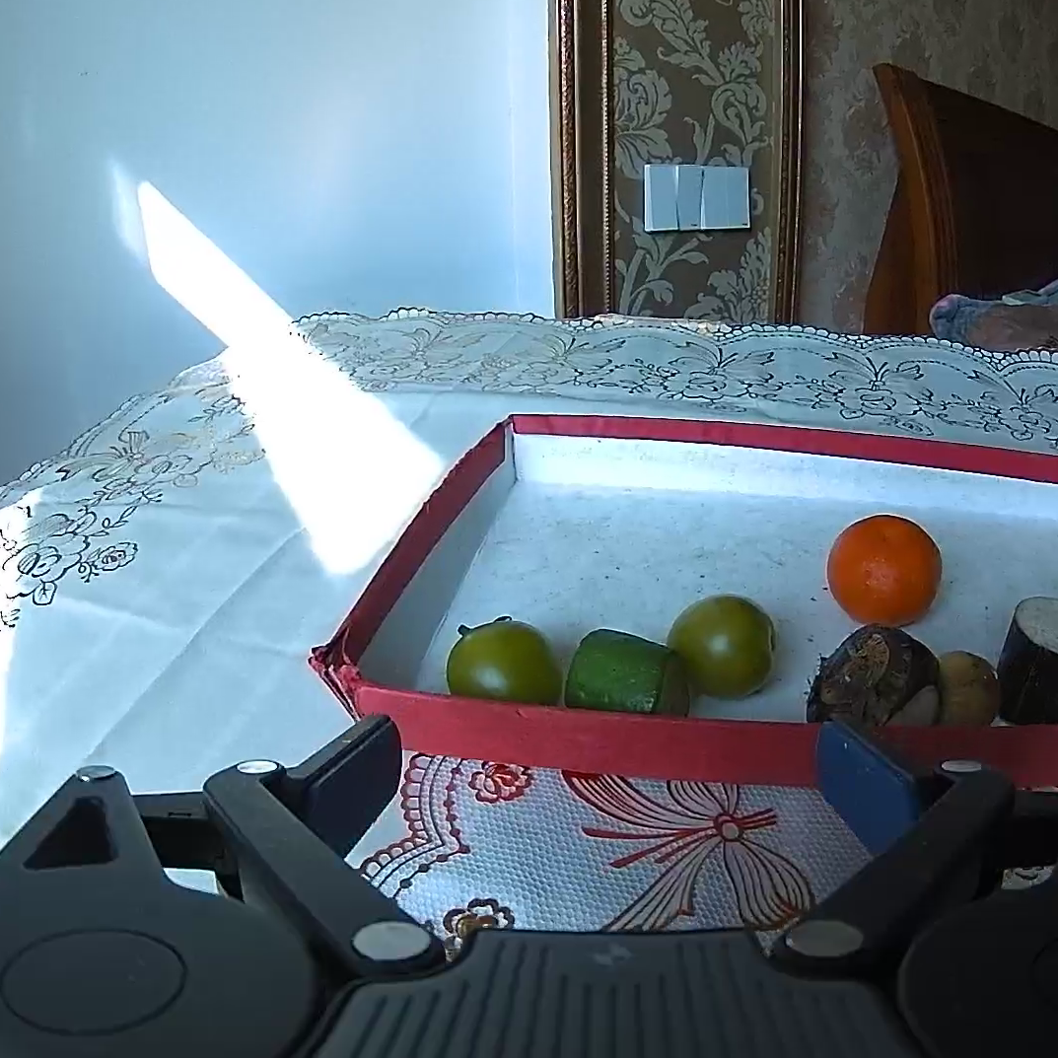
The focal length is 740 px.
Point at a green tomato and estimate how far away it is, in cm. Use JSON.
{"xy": [725, 640], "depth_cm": 22.0}
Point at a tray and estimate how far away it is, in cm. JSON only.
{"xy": [566, 525], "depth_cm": 33.0}
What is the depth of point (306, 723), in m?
0.222
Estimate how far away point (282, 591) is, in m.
0.286
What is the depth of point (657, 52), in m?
0.774
